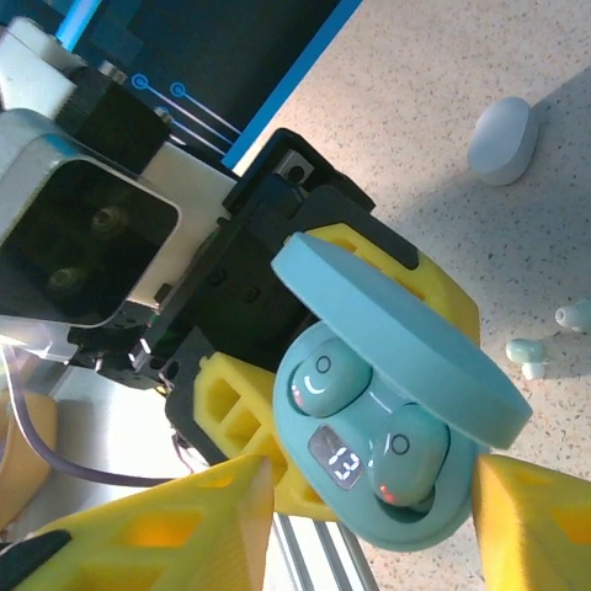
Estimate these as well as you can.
Q1. In the image, to point at the case at column 376, row 494, up or down for the end effector?
A1. Down.

